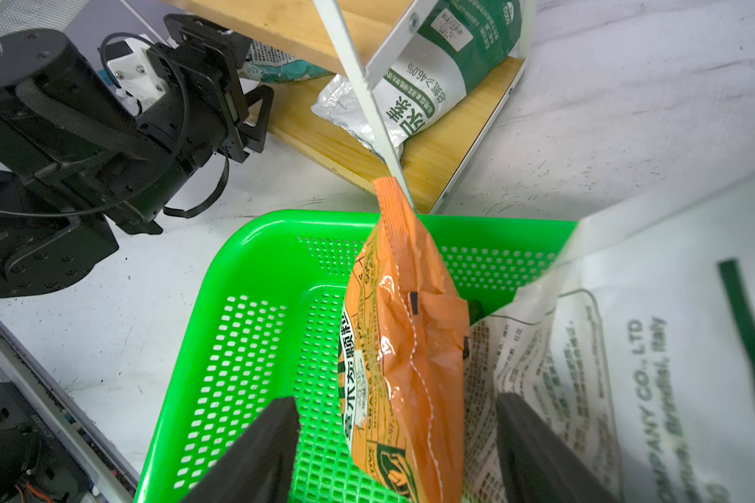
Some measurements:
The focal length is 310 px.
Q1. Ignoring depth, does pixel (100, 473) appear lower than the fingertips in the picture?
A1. yep

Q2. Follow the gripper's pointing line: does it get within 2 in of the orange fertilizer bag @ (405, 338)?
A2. yep

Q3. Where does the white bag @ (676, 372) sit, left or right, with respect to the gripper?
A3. right

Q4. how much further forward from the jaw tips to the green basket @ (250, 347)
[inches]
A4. 5.7 in

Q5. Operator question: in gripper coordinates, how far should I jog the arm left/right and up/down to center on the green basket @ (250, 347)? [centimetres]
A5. left 12.8 cm; down 12.3 cm

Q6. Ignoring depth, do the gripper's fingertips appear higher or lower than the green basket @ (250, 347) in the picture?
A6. lower

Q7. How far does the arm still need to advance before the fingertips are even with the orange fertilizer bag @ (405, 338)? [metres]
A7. 0.045 m

